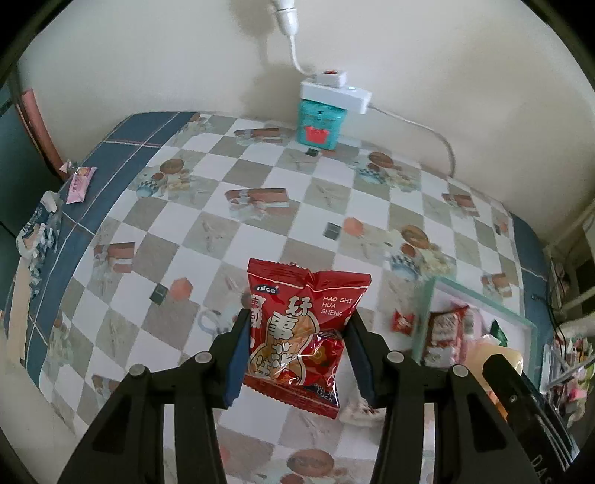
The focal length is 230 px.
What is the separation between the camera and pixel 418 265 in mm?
297

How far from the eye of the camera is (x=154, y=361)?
0.209 meters

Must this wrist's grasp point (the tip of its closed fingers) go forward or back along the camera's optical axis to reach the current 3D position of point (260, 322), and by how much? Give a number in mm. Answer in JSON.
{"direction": "back", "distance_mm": 22}

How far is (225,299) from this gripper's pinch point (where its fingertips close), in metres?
0.149

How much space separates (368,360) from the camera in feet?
0.246

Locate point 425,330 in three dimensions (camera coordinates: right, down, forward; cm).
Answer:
(16.3, 9.4, 24.6)

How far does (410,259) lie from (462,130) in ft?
0.986

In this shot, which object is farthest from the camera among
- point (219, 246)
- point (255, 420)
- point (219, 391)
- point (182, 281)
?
point (219, 246)

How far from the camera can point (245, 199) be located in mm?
322

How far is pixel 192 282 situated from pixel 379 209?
0.950 feet

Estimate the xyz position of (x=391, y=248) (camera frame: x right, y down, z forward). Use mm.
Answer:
(134, -11, 305)

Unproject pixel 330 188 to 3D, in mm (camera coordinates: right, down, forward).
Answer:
(54, -106, 345)

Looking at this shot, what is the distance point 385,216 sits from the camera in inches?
13.01

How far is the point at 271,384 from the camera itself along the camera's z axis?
4.13 inches

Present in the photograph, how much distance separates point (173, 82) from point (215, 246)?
454mm

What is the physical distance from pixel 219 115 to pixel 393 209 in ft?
1.354

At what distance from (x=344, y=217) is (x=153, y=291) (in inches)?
11.06

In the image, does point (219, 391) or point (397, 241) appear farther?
point (397, 241)

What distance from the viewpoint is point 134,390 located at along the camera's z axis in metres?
0.053

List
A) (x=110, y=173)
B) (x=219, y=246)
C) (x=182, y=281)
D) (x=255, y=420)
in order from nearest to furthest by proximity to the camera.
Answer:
(x=255, y=420)
(x=182, y=281)
(x=219, y=246)
(x=110, y=173)

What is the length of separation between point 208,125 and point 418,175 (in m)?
0.447

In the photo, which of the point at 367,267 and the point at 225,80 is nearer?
the point at 367,267

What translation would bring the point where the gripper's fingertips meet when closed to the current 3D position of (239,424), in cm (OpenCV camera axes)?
(-6.1, 14.5, 6.0)

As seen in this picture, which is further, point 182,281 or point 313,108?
point 313,108

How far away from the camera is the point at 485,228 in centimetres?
34.9

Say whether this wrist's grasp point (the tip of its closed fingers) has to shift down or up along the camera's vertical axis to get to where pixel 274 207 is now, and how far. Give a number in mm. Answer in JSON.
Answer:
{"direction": "up", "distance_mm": 103}

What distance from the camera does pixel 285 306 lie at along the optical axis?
10.8 cm
